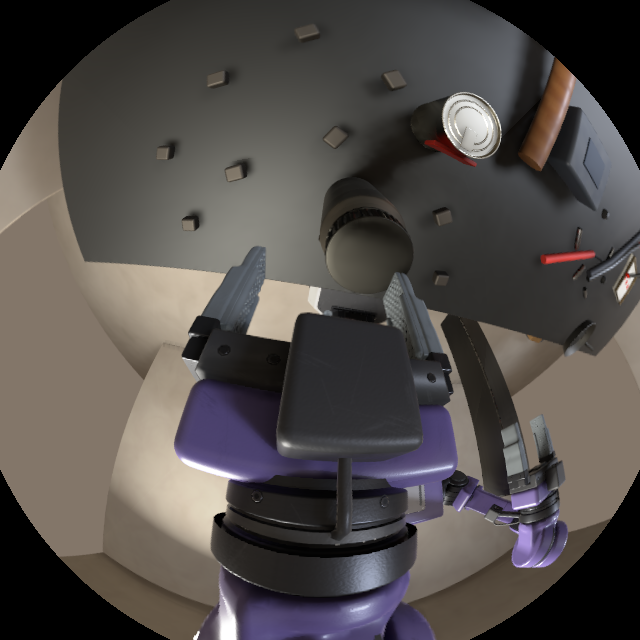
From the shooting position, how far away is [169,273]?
1246 mm

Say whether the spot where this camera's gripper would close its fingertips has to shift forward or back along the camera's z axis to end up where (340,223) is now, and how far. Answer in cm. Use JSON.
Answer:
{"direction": "back", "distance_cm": 2.4}

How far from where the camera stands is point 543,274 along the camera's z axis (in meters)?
0.28

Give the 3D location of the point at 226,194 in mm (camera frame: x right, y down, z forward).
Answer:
(-133, -179, 247)

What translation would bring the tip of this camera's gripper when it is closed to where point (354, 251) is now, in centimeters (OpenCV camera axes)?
(1.7, -1.3, -1.5)

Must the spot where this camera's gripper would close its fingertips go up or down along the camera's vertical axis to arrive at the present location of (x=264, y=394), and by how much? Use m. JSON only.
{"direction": "down", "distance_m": 0.057}

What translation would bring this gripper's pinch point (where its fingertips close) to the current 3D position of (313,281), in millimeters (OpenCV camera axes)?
(-18, -31, 201)

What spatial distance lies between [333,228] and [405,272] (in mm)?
62

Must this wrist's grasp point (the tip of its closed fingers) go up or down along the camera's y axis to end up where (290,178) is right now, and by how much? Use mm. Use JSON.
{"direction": "up", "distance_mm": 151}

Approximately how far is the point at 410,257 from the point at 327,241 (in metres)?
0.06

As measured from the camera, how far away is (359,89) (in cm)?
14.0

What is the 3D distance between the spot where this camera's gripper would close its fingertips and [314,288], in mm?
896

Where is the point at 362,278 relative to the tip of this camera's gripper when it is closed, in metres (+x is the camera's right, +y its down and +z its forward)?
(0.025, 0.003, 0.001)

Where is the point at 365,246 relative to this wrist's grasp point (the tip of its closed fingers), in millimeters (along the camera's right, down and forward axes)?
(24, -15, -18)

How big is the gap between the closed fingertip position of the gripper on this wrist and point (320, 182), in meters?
0.17

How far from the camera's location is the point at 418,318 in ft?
0.37

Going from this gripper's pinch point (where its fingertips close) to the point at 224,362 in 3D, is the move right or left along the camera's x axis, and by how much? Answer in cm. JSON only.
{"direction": "left", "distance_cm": 3.8}

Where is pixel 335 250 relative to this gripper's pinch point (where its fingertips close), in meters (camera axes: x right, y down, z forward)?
(0.004, -0.013, -0.015)

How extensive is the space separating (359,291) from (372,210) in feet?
0.21

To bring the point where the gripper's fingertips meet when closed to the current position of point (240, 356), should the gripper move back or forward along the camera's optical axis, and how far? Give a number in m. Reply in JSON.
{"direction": "back", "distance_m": 0.087}
